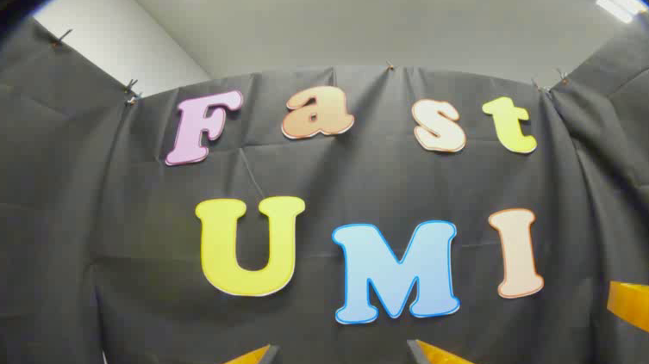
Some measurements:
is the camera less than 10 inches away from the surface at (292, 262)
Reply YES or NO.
NO
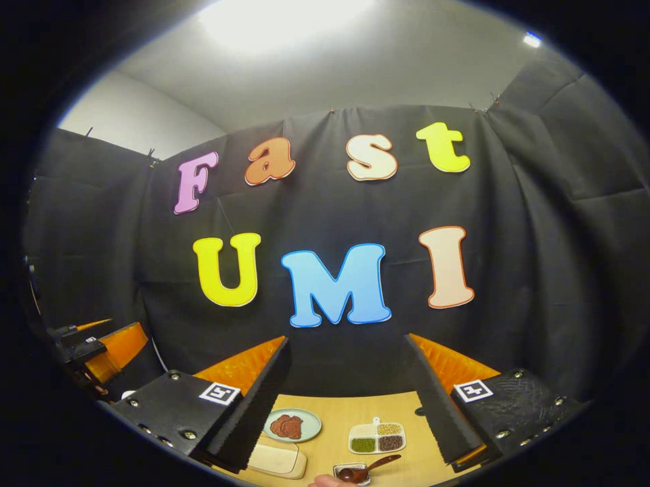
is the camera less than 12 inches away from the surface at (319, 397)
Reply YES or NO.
NO
